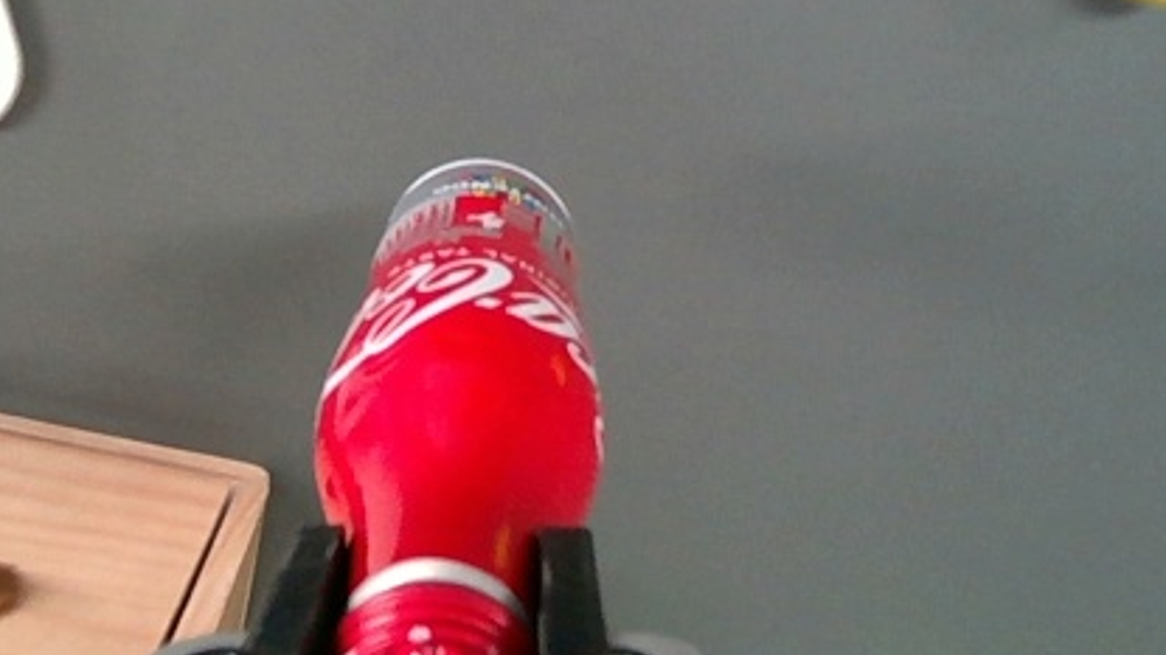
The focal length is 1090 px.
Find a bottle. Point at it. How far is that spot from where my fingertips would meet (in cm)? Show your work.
Where the fingertips would meet: at (428, 587), depth ≈ 15.5 cm
Bottle: at (462, 403), depth ≈ 16.2 cm
Ahead = object depth - fingertip depth = 16.2 - 15.5 = 0.7 cm
Right of the fingertips ≈ 0.5 cm
Down from the fingertips ≈ -2.5 cm
Straight-line distance = √(ahead² + right² + down²) = √(0.7² + 0.5² + (-2.5)²) = 2.6 cm
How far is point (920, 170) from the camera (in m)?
0.49
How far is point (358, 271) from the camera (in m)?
0.50
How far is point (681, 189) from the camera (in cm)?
49.6
